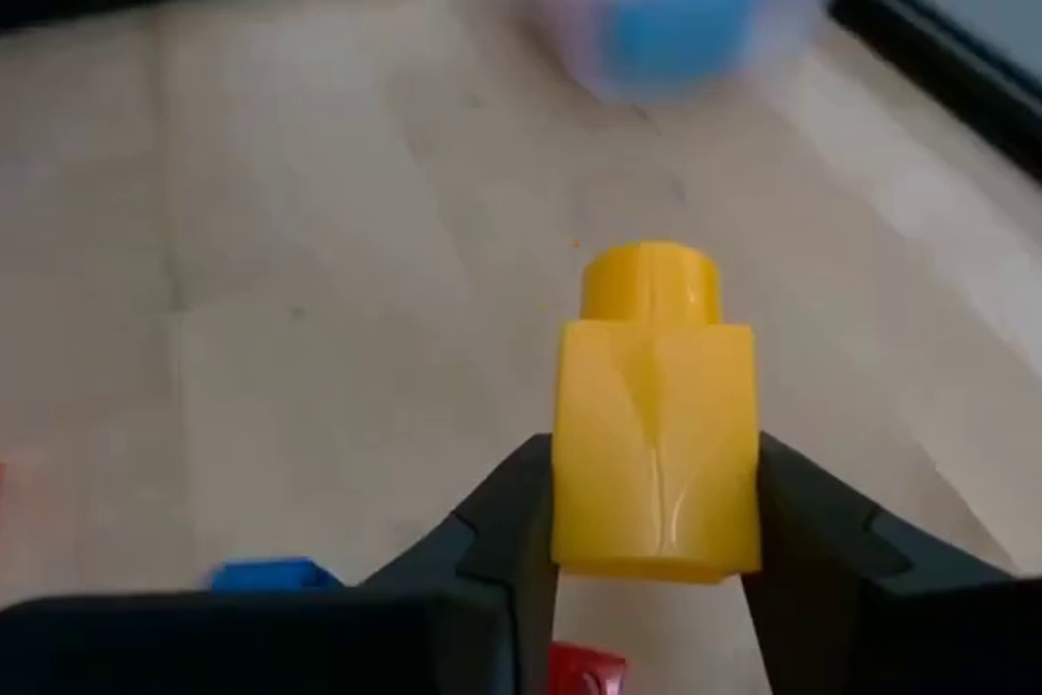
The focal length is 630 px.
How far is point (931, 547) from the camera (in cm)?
6.7
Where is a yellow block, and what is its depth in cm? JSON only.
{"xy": [658, 417], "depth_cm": 9.3}
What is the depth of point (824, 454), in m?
0.172
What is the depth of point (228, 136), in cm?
24.6
